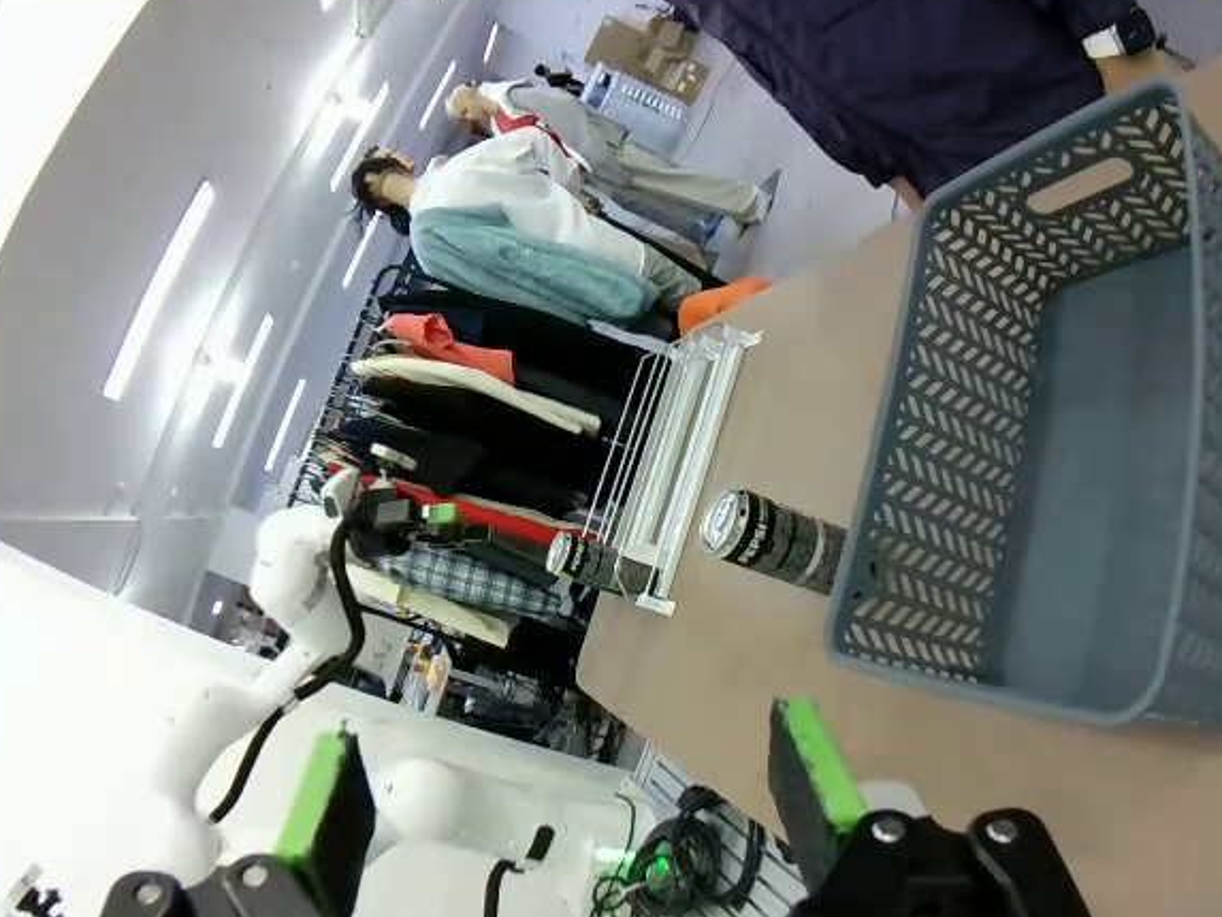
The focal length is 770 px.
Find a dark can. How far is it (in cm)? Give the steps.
Position in the image: (770, 538)
Opposite edges: (760, 571), (782, 507)
Span in pixels = sqrt((782 - 760)^2 + (571 - 507)^2) = 68 px
Physical span ≈ 5.1 cm
Depth = focal length * physical span / span in pixels = 770 * 5.1 / 68 = 57.7 cm
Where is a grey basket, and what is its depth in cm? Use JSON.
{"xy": [969, 406], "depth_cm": 43.6}
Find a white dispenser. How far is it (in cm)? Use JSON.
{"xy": [672, 448], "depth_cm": 108.9}
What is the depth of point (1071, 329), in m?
0.45
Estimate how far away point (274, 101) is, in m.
3.49
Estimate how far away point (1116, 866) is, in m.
0.28
